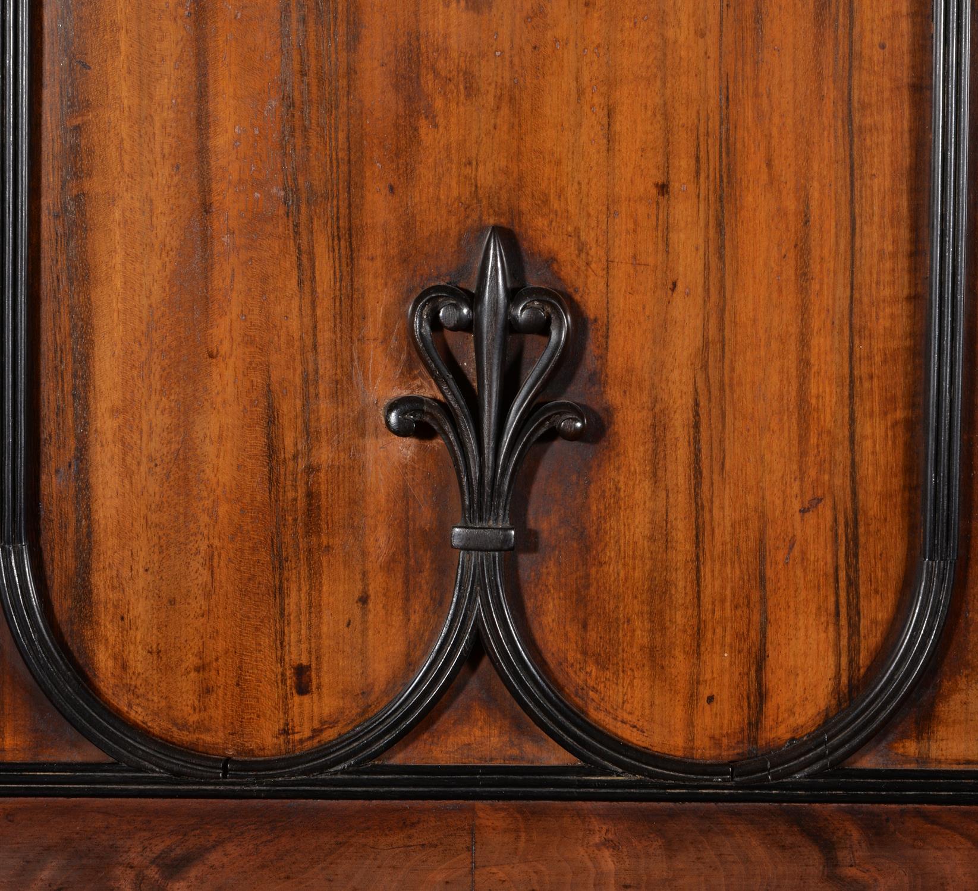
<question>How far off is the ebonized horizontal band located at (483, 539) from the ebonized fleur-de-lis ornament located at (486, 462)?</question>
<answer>0.030 metres.</answer>
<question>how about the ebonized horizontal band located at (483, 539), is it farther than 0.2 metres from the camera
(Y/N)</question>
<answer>Y.</answer>
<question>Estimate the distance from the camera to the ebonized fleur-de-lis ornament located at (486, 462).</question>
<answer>0.463 metres.</answer>
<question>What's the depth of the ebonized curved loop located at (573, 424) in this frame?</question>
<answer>0.459 metres.</answer>
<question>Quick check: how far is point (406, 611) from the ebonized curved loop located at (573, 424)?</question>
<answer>0.102 metres.</answer>
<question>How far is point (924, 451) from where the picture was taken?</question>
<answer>0.469 metres.</answer>
